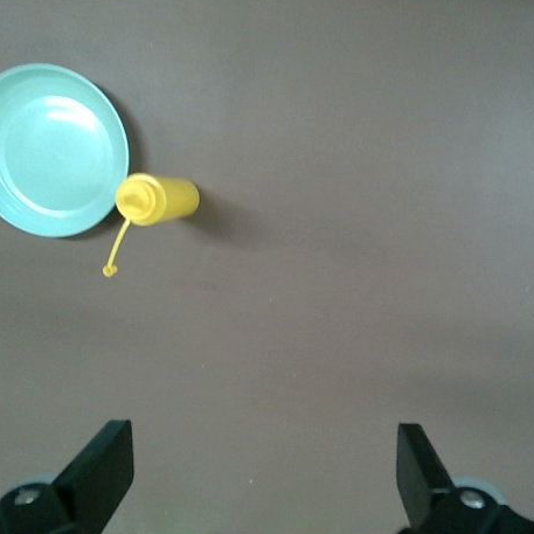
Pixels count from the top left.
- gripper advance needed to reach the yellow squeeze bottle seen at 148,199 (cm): 27
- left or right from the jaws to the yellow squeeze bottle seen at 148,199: left
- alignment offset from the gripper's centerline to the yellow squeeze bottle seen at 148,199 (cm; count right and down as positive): (-12, -9)
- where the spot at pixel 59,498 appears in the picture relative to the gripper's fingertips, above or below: below
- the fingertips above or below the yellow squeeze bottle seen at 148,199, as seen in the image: below
